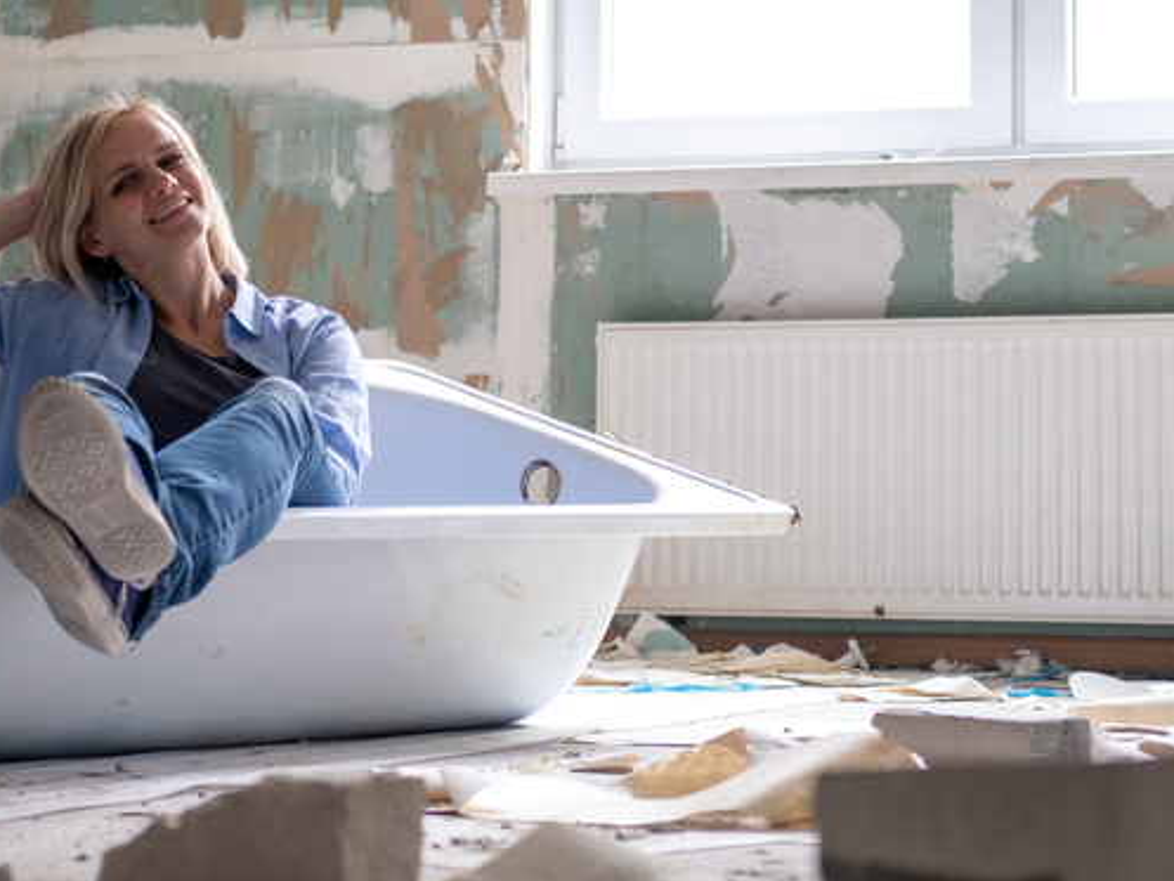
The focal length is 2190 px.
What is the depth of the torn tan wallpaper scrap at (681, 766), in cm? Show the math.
Endpoints: (630, 793), (747, 747)
Real span ≈ 10.8 cm
Span in the image = √((747 − 630)² + (793 − 747)²) = 126 px
Distance from the camera = focal length × real span ÷ span in the image = 2190 × 10.8 ÷ 126 = 187.7 cm
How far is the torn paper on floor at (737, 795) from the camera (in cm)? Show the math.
Endpoints: (453, 801), (918, 762)
Real span ≈ 37.8 cm
Span in the image = √((918 − 453)² + (801 − 762)²) = 467 px
Distance from the camera = focal length × real span ÷ span in the image = 2190 × 37.8 ÷ 467 = 177.3 cm
